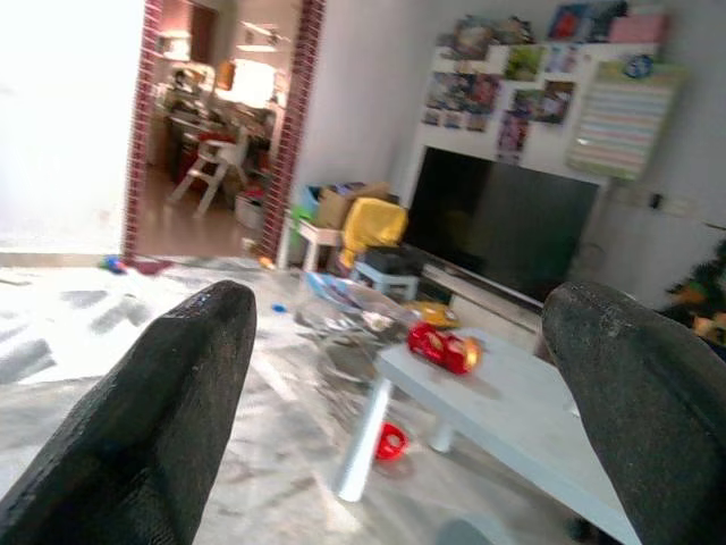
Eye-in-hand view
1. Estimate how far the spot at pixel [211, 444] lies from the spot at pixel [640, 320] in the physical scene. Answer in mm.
around 73 millimetres
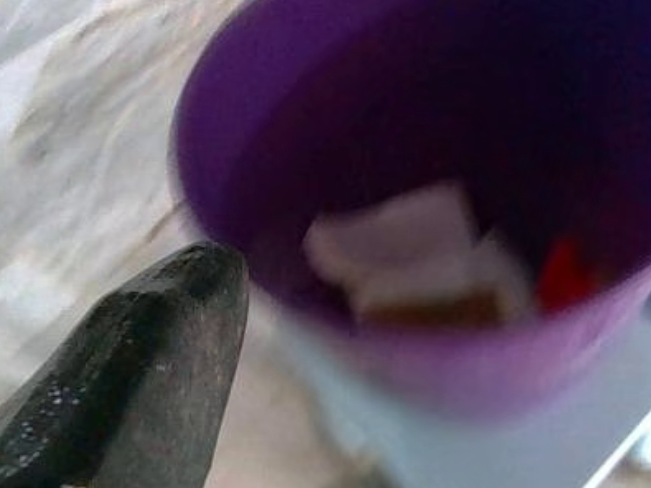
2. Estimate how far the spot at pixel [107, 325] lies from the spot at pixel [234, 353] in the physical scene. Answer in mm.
around 30 millimetres
